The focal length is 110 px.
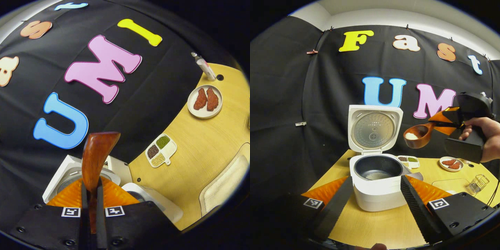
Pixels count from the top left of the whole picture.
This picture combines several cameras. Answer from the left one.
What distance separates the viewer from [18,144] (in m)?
0.444

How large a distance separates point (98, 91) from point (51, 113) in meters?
0.290

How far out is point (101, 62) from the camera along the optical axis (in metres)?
0.471

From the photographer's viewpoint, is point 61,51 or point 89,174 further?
point 61,51

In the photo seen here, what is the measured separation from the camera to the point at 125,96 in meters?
0.563

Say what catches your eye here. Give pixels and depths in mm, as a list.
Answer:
- brown wooden spoon (95, 160): 94 mm

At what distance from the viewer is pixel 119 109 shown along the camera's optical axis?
58.0cm

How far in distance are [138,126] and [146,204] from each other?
57.7cm

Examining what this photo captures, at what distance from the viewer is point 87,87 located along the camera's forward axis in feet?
1.655

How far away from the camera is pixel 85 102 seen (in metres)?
0.527

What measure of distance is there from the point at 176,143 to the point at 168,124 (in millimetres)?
220

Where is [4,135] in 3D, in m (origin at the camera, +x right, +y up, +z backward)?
(-0.758, -0.077, -0.393)

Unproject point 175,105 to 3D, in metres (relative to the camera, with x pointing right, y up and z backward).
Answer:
(0.330, 0.138, -0.642)

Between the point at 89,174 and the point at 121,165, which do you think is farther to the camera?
the point at 121,165

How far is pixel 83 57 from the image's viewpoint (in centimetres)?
43.8

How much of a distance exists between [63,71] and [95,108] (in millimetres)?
284

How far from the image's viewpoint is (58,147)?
55.0cm

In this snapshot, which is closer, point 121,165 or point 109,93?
point 109,93
